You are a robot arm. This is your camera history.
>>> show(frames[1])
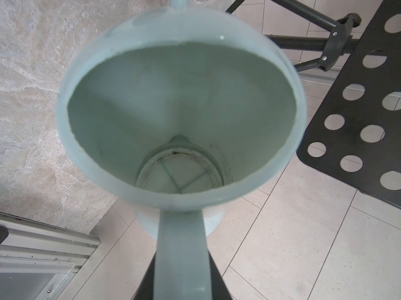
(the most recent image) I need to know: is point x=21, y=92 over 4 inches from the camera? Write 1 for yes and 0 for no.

1

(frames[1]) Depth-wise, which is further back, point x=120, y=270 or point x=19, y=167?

When point x=120, y=270 and point x=19, y=167 are compared by camera distance, the farther is point x=120, y=270.

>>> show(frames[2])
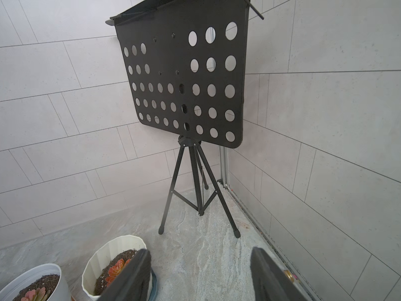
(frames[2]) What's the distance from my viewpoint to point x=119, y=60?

From the look of it, point x=119, y=60 is 22.1 inches from the camera.

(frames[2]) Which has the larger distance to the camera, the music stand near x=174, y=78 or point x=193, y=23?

Between the music stand near x=174, y=78 and point x=193, y=23, the object deeper in the scene is the music stand near x=174, y=78.

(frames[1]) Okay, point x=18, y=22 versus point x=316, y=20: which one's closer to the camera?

Of point x=18, y=22 and point x=316, y=20, the one in front from the camera's view is point x=18, y=22.

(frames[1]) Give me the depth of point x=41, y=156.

Measured from the camera, point x=41, y=156 is 10.1 inches away.

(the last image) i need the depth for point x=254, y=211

The range from the camera to point x=254, y=211 is 25.5 inches.

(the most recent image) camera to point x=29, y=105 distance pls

The range from the camera to point x=29, y=105 is 20.8 inches.

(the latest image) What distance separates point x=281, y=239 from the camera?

Relative to the camera, point x=281, y=239 sits at a depth of 20.5 inches.

